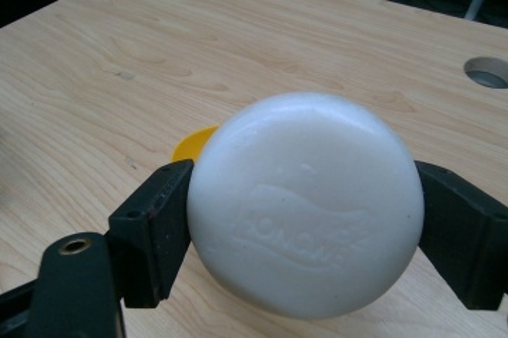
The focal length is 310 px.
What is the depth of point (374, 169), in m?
0.077
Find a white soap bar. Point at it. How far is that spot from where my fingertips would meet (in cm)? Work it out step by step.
Where the fingertips would meet: at (298, 186), depth ≈ 11.2 cm
White soap bar: at (305, 195), depth ≈ 7.8 cm
Ahead = object depth − fingertip depth = 7.8 − 11.2 = -3.4 cm
Right of the fingertips ≈ -0.1 cm
Down from the fingertips ≈ 0.0 cm
Distance = √(ahead² + right² + down²) = √((-3.4)² + (-0.1)² + 0.0²) = 3.4 cm
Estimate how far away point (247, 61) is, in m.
0.328
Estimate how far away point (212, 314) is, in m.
0.181
